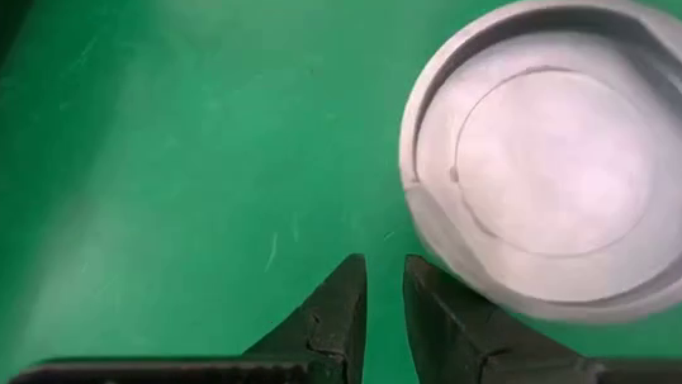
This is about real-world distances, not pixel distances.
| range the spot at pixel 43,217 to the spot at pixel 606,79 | 0.185 metres |
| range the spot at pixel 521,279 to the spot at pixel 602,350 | 0.052 metres |
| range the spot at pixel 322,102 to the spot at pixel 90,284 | 0.105 metres |
